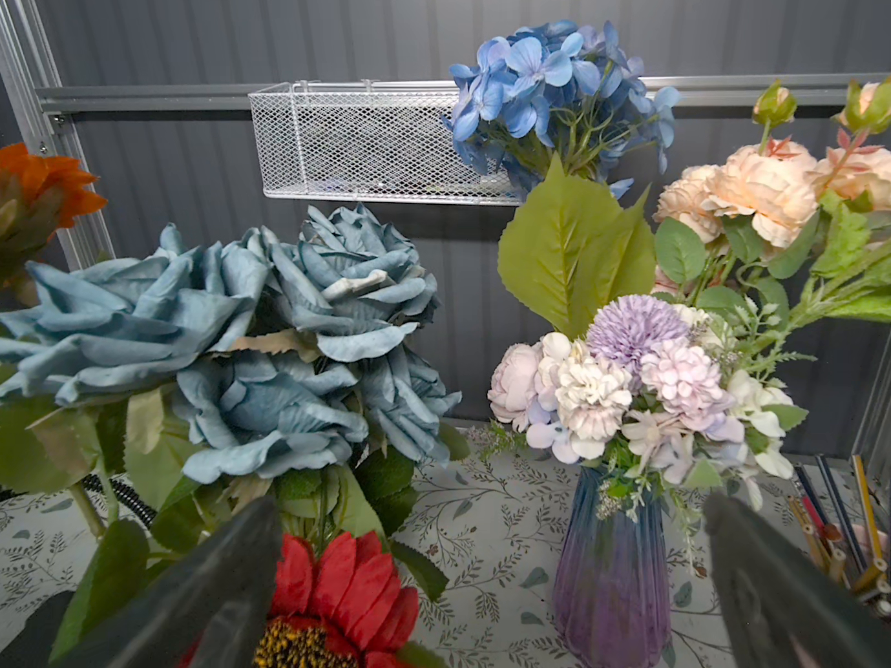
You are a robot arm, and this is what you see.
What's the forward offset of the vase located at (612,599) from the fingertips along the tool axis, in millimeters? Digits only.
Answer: 141
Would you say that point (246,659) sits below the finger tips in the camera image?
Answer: yes
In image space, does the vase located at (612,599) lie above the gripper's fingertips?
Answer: no
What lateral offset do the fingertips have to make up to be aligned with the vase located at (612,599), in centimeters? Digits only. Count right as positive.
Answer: 10
